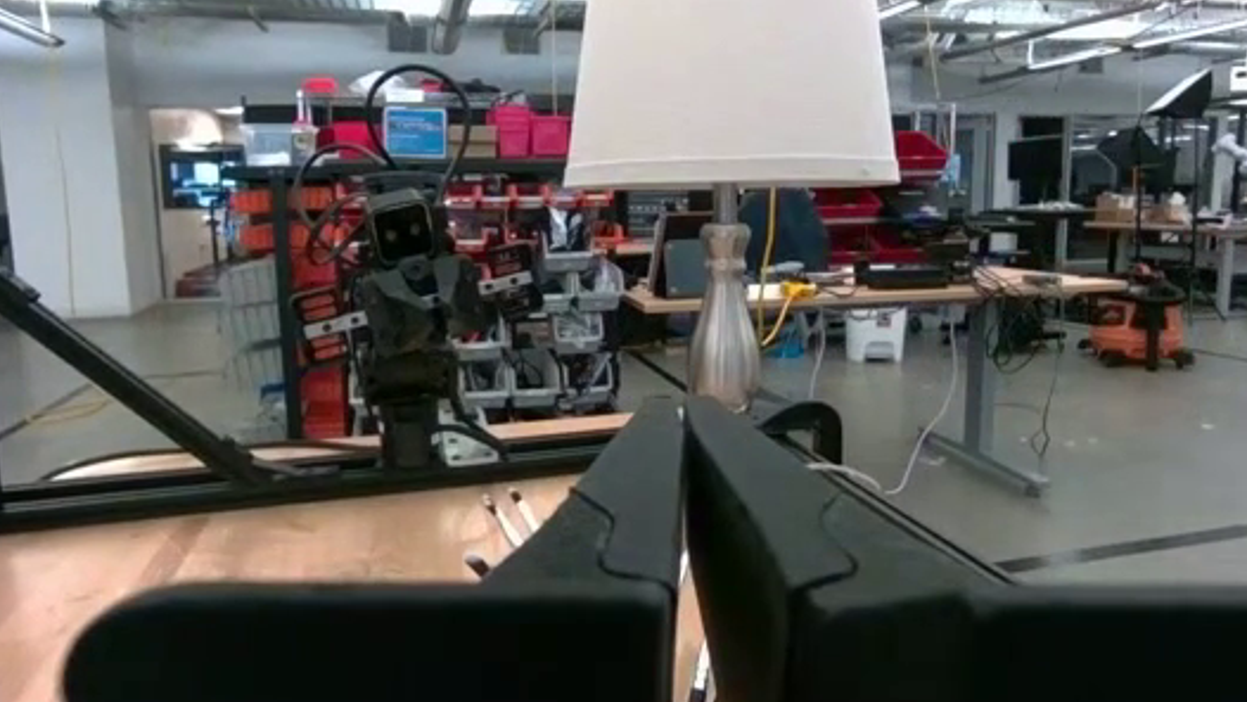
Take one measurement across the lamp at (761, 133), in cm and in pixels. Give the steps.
Real size ≈ 22.6 cm
Edge pixels: (569, 158), (886, 117)
Size in the image = √((886 - 569)² + (158 - 117)²) = 320 px
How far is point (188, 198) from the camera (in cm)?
529.7
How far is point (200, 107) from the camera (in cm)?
513.1
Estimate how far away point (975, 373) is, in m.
2.870
